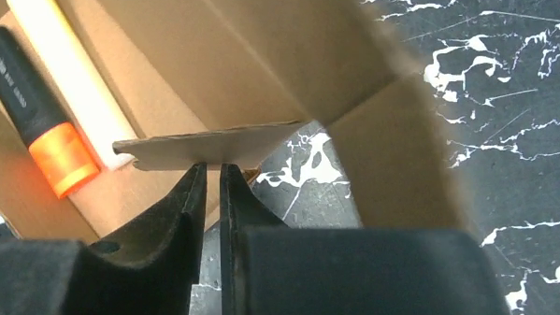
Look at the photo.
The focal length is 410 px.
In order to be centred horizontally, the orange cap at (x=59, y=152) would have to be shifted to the right.
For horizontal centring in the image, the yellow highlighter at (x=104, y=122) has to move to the right.
